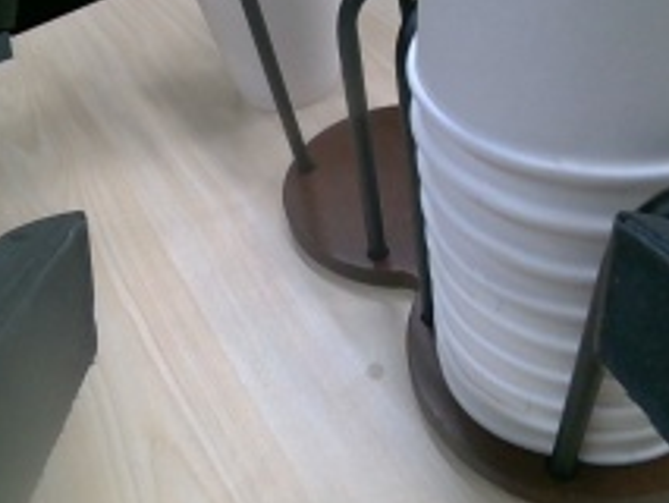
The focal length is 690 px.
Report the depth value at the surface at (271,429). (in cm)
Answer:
24.0 centimeters
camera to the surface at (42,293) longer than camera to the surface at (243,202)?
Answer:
no
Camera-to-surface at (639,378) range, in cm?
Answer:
9.4 centimeters
